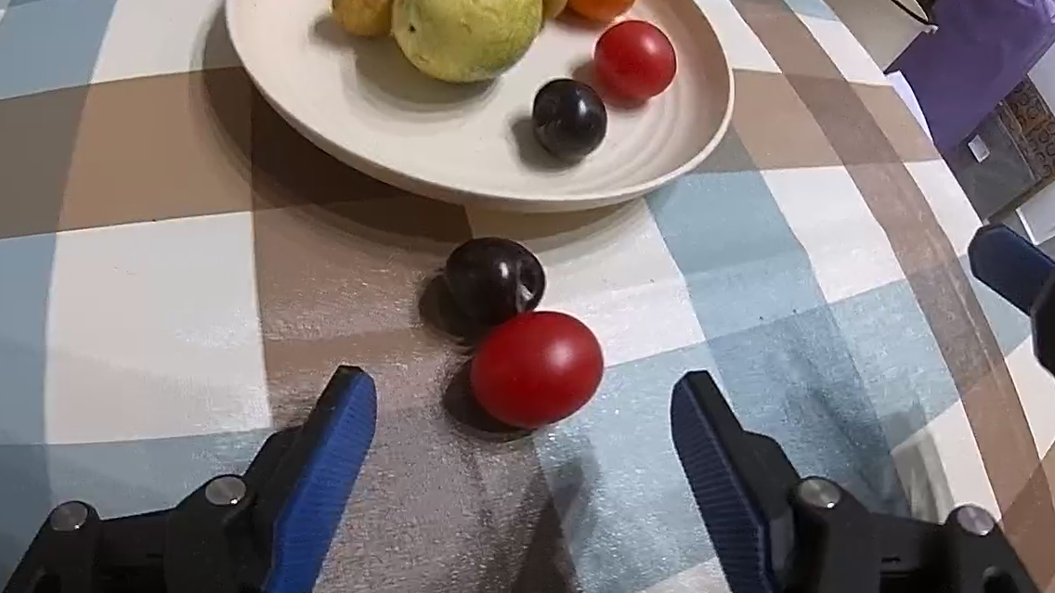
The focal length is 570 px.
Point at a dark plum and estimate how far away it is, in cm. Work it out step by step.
Position in the image: (569, 117)
Opposite edges: (538, 90), (597, 148)
Span in pixels = sqrt((597 - 538)^2 + (148 - 90)^2) = 83 px
True span: about 3.1 cm
Distance from the camera = focal length * true span / span in pixels = 570 * 3.1 / 83 = 21.3 cm
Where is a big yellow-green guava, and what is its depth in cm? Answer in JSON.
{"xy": [467, 12], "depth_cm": 19.1}
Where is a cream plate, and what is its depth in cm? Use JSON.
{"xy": [317, 84], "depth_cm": 21.3}
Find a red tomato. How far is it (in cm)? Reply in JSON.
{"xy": [537, 369], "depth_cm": 14.8}
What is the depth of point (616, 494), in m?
0.163
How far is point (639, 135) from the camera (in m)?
0.245
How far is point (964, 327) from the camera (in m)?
0.258
